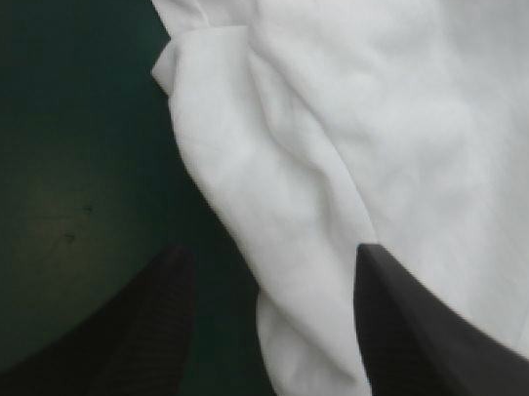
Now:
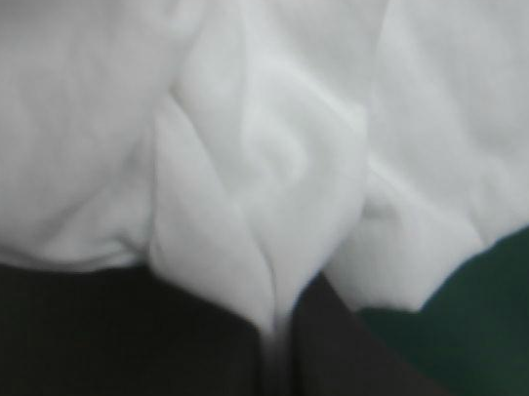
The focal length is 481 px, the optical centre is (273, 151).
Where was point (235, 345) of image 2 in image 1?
on the gripper
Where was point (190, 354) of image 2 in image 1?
on the gripper
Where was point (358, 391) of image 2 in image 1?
on the gripper
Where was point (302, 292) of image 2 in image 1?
on the gripper
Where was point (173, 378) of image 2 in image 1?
on the gripper
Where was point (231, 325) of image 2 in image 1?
on the gripper
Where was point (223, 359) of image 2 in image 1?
on the gripper
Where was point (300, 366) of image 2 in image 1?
on the gripper
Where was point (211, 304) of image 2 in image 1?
on the gripper
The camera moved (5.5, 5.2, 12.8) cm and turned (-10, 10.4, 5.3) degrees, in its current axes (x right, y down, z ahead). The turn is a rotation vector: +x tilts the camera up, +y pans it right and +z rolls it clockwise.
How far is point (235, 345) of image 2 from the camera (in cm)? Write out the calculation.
In image 1: it moves with the camera, so can't triangulate
Depth: about 7.4 cm
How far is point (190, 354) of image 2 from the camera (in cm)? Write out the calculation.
In image 1: it moves with the camera, so can't triangulate
Depth: about 7.1 cm
